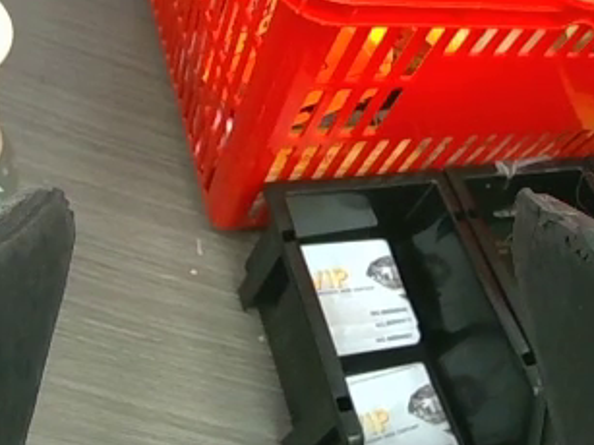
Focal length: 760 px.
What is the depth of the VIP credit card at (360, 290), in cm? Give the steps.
Real span ~ 6.8 cm
Opposite edges: (343, 242), (381, 350)
Apparent span = sqrt((381 - 343)**2 + (350 - 242)**2) = 114 px
Distance from the camera = focal length * real span / apparent span = 760 * 6.8 / 114 = 45.3 cm
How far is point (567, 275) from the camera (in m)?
0.118
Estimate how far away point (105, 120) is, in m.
0.497
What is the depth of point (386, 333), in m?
0.444
